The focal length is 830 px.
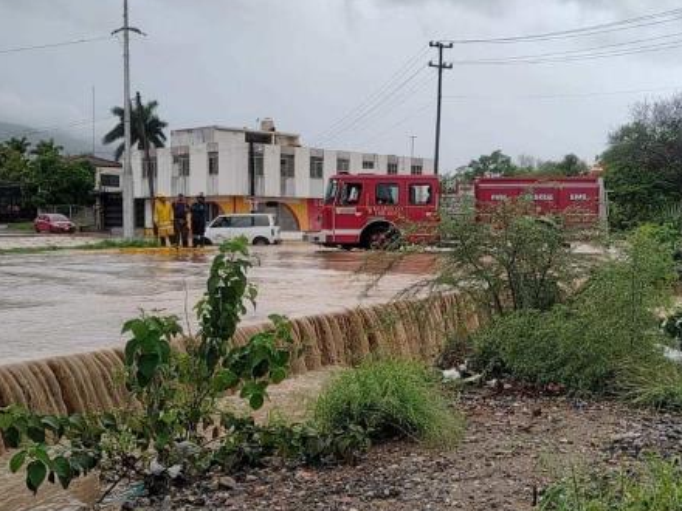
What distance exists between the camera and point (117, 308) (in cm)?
1204

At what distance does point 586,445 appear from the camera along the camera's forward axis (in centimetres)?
554

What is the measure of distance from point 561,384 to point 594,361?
1.16 feet

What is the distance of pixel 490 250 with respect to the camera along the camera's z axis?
8.08 m

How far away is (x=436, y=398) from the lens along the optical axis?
20.5 feet

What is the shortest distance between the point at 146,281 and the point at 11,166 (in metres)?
67.2

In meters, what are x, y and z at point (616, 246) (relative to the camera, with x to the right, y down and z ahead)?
(2.64, -0.08, 7.85)

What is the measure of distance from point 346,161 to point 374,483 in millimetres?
56250

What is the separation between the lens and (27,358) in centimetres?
776

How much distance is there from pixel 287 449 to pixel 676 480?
95.7 inches

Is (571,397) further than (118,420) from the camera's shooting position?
Yes

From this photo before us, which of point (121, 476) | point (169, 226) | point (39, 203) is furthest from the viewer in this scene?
point (39, 203)

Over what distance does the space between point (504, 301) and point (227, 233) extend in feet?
90.5

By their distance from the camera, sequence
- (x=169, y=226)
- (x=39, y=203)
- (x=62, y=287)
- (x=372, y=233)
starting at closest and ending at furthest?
(x=62, y=287), (x=372, y=233), (x=169, y=226), (x=39, y=203)

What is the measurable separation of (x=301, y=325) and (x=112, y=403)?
3052 mm

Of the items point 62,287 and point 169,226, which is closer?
point 62,287

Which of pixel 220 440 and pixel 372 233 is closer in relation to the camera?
pixel 220 440

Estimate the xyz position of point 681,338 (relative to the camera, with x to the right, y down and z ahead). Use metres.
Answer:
(3.18, 0.78, 7.61)

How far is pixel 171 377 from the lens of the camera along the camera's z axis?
5.49m

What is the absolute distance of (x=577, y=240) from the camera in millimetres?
8107

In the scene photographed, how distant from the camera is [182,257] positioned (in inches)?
966

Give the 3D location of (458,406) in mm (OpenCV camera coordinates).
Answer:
(965, 1246, 6814)

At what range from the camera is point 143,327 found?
4.82 meters
